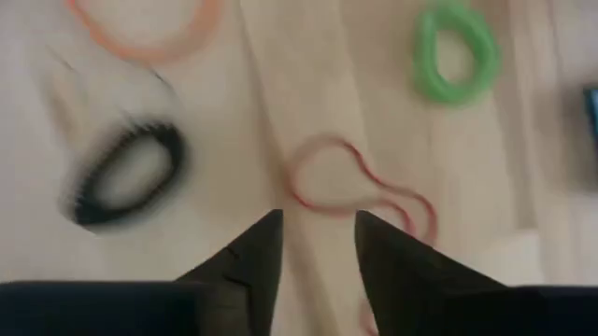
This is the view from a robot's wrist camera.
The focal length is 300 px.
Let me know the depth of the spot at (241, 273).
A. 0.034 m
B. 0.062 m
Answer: B.
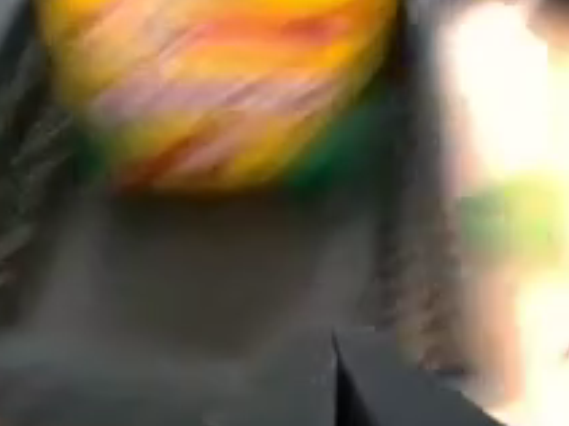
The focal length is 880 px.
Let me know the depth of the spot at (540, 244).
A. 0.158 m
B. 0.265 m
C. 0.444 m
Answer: C.
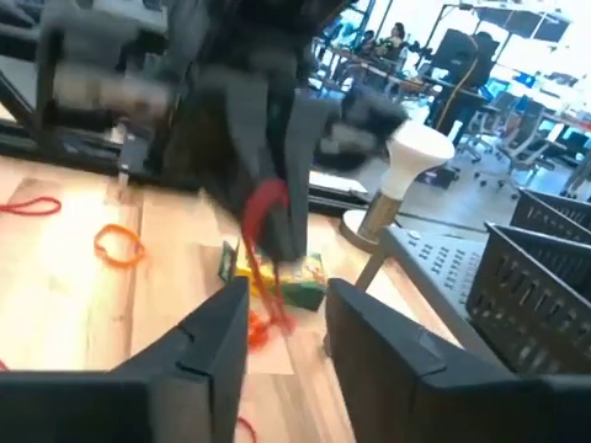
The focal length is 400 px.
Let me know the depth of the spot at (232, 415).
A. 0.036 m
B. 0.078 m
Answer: B.
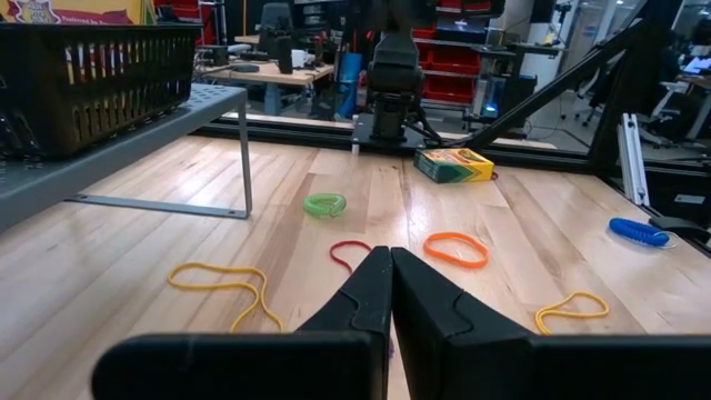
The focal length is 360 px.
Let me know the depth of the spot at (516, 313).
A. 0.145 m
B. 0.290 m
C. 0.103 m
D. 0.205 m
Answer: B.
